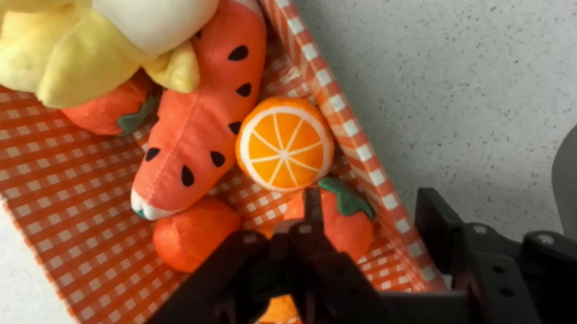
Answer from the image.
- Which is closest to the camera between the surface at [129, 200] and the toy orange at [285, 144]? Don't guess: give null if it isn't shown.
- The toy orange at [285, 144] is closer.
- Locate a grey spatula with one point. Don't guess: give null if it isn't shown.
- null
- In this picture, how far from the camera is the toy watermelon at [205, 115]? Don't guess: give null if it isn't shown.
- Somewhere near 202 mm.
